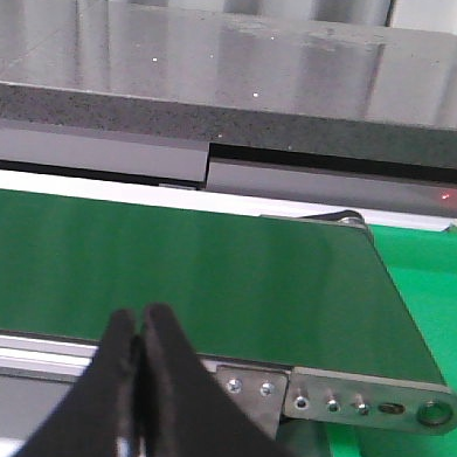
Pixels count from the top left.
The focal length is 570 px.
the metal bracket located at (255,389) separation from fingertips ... 182 mm
